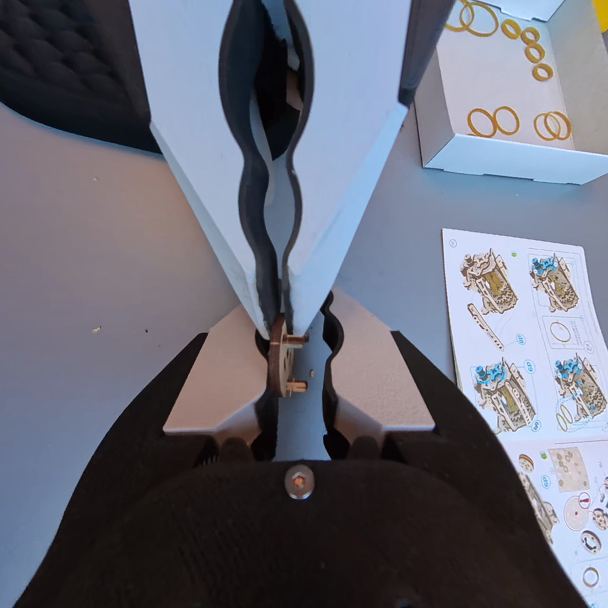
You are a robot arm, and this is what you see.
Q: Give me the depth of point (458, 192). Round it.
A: 21 cm.
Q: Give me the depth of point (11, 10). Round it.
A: 14 cm.
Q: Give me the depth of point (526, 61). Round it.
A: 25 cm.
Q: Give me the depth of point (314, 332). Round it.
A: 16 cm.
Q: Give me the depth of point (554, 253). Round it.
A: 22 cm.
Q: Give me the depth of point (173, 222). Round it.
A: 16 cm.
